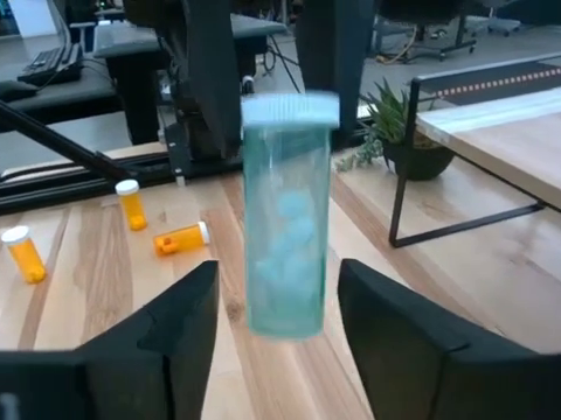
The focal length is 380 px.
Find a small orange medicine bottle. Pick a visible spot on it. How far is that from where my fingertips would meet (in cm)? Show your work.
Where the fingertips would meet: at (280, 276), depth ≈ 10.9 cm
Small orange medicine bottle: at (18, 239), depth ≈ 39.0 cm
Ahead = object depth - fingertip depth = 39.0 - 10.9 = 28.1 cm
Right of the fingertips ≈ -24.5 cm
Down from the fingertips ≈ 1.0 cm
Distance = √(ahead² + right² + down²) = √(28.1² + (-24.5)² + 1.0²) = 37.3 cm
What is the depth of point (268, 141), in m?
0.098
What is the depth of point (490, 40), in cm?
438.3
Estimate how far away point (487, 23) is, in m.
4.722
